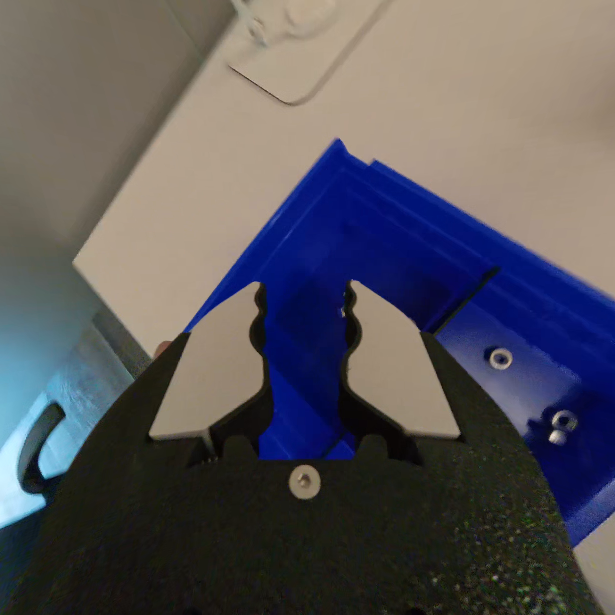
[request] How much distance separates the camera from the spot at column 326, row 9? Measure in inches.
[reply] 12.3 in
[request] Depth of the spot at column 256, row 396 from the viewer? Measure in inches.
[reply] 2.8 in
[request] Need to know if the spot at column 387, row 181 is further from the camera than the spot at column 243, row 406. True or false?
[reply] true
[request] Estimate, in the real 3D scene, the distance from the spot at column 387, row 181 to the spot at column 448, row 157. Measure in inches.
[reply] 5.3 in
